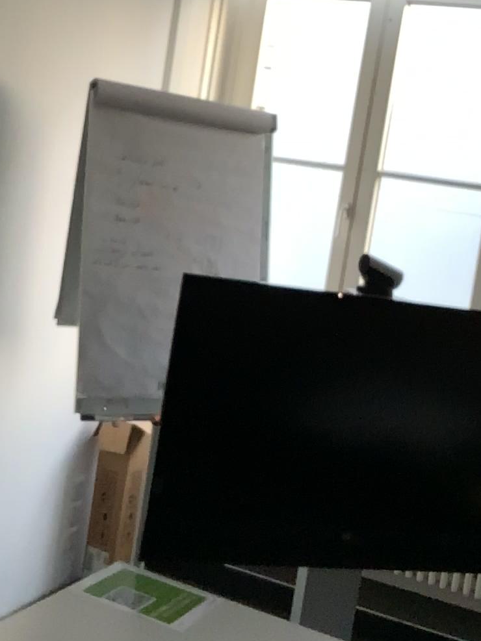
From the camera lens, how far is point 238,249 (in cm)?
361

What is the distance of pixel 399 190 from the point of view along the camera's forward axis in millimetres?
4442

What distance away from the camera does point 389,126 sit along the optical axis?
441 cm

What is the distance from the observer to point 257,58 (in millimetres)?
4732

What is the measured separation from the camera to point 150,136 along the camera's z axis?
134 inches

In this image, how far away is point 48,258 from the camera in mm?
3618

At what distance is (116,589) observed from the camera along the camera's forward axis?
7.87 ft

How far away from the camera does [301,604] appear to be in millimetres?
3201

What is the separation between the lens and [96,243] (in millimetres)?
3296
